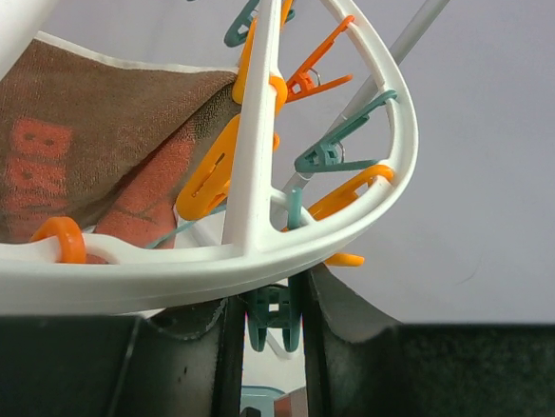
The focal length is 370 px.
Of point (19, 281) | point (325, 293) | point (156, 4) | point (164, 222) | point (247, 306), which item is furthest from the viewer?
point (156, 4)

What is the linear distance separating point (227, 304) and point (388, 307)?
73.5 centimetres

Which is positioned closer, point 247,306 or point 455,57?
point 247,306

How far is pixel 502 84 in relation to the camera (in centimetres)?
56.9

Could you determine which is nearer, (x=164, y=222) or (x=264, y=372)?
(x=164, y=222)

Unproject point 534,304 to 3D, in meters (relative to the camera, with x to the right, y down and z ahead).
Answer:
(0.431, 0.160, 0.618)

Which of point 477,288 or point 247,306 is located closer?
point 247,306

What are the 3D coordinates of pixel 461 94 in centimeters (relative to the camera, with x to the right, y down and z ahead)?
(30.2, -18.7, 60.4)

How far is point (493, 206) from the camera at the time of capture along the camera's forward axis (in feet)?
2.027

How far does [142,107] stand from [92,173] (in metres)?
0.062

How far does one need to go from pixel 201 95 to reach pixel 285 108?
0.567 meters

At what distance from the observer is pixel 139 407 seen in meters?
0.045

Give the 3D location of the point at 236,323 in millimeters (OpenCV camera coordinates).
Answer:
(-12, 32, 105)

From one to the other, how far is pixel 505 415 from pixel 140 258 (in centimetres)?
7.6

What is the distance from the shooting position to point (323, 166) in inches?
7.80

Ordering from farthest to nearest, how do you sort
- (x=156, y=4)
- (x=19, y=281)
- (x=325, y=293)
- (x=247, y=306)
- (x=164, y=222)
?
1. (x=156, y=4)
2. (x=164, y=222)
3. (x=247, y=306)
4. (x=325, y=293)
5. (x=19, y=281)

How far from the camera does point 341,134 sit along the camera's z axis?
0.683ft

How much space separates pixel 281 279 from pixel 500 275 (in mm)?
659

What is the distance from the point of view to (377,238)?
29.28 inches

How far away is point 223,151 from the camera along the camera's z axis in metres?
0.204

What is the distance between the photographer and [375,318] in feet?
0.259

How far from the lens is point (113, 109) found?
26.4cm

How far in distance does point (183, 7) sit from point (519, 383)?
2.238ft
